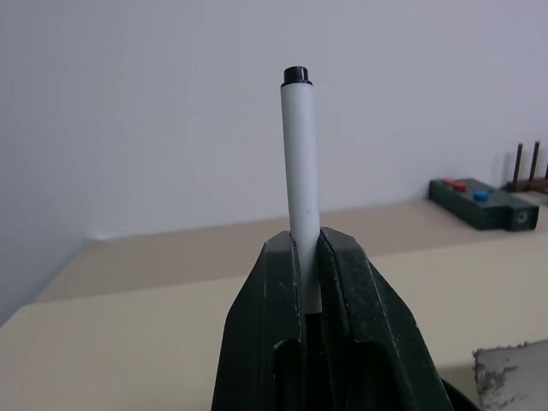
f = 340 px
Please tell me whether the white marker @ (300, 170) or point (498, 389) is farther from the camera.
Point (498, 389).
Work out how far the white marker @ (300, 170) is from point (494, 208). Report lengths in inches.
About 20.5 in.
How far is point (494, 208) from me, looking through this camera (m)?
About 0.499 m.
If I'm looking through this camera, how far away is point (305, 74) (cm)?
About 9.5 cm.
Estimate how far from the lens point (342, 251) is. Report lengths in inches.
About 3.1 in.
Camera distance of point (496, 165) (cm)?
About 65.6 cm.
